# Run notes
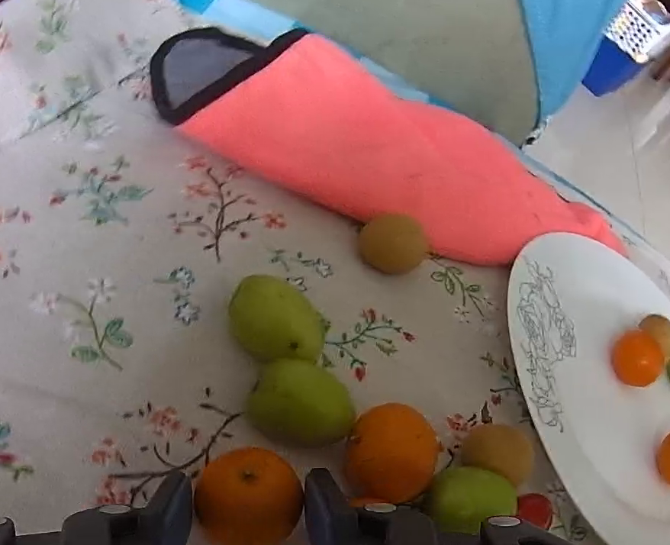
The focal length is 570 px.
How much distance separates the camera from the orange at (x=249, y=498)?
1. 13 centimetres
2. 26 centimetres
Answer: 1.
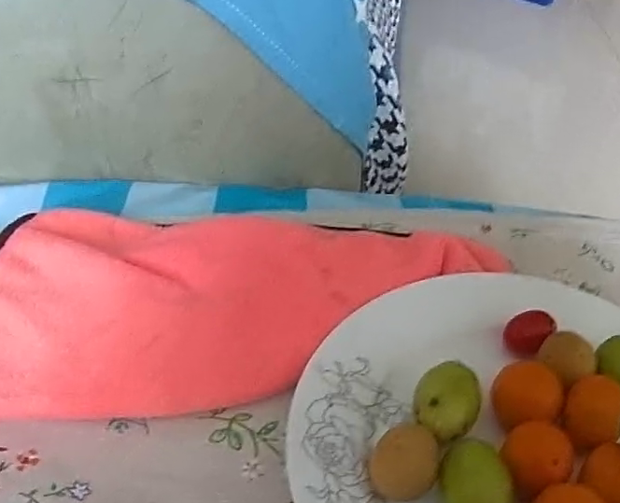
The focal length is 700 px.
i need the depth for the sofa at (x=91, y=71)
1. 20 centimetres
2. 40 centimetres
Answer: 2.
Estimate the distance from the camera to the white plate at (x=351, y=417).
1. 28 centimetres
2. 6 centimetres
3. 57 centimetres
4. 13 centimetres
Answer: 1.
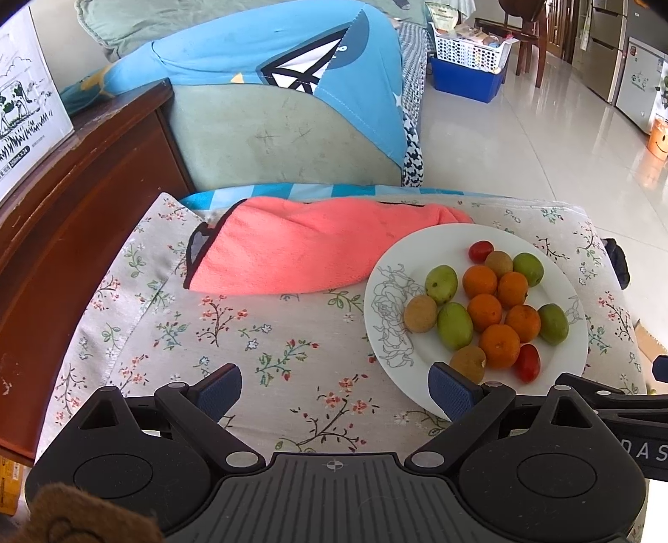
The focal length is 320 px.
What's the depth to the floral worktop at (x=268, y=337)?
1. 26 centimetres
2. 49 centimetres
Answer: 1.
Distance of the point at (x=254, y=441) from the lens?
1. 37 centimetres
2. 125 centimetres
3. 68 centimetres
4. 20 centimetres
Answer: 4.
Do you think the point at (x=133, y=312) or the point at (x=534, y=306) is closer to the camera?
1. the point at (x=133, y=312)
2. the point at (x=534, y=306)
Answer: 2.
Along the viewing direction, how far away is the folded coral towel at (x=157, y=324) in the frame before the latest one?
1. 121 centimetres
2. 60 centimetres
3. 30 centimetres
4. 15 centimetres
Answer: 3.
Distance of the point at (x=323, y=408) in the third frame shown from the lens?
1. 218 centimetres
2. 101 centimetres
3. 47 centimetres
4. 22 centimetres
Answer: 4.
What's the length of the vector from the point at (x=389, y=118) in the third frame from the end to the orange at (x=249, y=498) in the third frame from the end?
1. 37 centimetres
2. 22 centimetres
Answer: 2.
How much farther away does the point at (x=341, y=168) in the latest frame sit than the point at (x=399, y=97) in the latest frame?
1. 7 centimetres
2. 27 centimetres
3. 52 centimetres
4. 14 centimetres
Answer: 1.
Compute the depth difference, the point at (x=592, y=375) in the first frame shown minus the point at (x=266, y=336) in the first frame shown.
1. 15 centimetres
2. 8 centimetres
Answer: 2.
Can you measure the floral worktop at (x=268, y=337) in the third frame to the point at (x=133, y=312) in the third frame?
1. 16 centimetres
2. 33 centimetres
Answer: 1.
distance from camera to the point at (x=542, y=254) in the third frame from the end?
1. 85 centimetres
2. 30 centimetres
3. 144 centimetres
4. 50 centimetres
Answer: 2.
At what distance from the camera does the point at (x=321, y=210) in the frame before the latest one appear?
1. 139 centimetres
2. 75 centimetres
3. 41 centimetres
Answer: 3.
